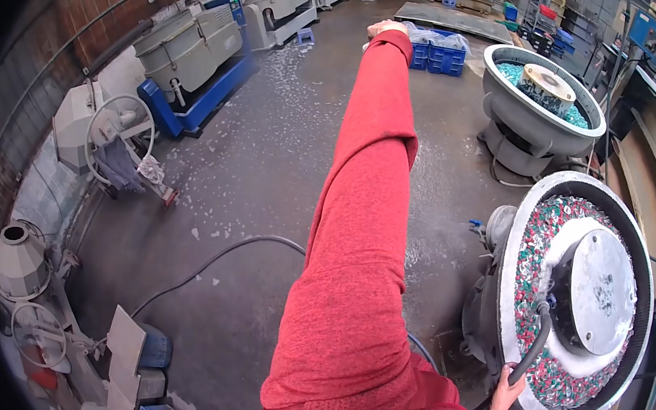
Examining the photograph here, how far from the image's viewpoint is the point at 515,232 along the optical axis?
0.566 metres

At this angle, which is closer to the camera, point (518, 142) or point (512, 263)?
point (512, 263)

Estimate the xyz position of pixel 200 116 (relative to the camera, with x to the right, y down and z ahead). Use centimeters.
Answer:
(-150.6, -99.7, 247.9)

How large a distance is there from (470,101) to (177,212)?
3.080 m

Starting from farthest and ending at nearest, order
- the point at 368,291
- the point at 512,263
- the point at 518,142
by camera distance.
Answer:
the point at 518,142
the point at 512,263
the point at 368,291

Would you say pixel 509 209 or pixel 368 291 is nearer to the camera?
pixel 368 291

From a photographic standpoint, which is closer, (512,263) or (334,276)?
(334,276)

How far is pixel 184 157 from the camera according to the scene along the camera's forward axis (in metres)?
2.335

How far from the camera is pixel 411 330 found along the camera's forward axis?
125.3cm

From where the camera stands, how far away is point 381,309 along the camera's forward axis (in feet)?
0.426

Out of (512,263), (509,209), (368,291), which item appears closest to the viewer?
(368,291)

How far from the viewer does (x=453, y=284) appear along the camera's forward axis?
1.346 meters

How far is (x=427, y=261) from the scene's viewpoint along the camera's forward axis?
57.26 inches

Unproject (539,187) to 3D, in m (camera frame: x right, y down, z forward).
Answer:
(0.710, -0.057, 0.616)

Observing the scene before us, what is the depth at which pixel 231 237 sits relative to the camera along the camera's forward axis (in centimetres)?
173.4

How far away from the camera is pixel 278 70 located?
2977mm

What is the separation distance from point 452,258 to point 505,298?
0.980m

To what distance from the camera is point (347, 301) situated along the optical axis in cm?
12.9

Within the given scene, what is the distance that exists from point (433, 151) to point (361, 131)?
1.846 meters

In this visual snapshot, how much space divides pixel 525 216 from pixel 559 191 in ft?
0.931

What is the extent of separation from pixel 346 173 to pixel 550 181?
884mm

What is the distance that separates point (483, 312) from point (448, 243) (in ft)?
2.866

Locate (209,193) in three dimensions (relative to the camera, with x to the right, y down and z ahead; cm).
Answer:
(-102.8, -9.7, 198.1)
